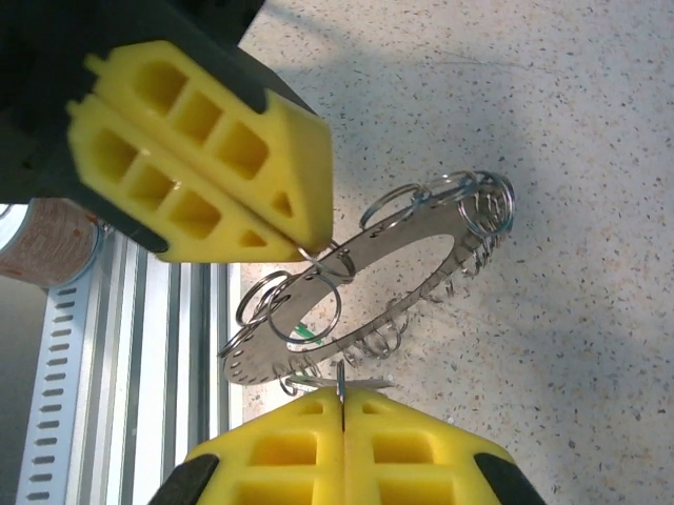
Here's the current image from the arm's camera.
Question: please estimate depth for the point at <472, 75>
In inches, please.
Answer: about 12.0 inches

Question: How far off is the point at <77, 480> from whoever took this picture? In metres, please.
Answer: about 0.273 metres

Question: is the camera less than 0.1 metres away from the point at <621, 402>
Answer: no

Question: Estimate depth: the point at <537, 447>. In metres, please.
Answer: about 0.220 metres

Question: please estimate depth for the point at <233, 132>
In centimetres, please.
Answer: about 9.3 centimetres

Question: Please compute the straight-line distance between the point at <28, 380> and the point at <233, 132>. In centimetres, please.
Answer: about 32.4 centimetres

